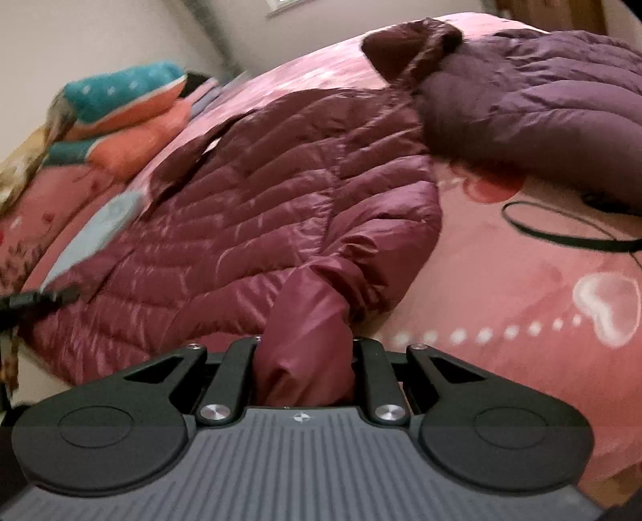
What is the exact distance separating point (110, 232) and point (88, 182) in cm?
35.7

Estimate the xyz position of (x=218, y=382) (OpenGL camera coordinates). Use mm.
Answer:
(-27, -30, -71)

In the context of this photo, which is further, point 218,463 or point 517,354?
point 517,354

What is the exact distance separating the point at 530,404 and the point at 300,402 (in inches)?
2.40

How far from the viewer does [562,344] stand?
12.2 cm

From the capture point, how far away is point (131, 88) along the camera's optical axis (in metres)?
0.76

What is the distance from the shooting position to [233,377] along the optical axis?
74mm

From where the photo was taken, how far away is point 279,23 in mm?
1719

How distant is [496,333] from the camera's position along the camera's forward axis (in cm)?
14.7

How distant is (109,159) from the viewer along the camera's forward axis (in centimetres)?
75.7

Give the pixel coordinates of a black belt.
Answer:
(562, 237)

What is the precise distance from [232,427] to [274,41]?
257.4 centimetres

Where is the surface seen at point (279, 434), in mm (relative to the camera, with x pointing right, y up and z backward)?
(-8, -35, -55)

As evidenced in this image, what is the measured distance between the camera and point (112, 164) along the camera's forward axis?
76.7cm

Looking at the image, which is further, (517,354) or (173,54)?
(173,54)

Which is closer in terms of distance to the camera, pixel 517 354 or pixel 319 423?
pixel 319 423

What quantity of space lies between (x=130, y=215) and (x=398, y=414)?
2.239 feet

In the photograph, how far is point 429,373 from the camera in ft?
0.24
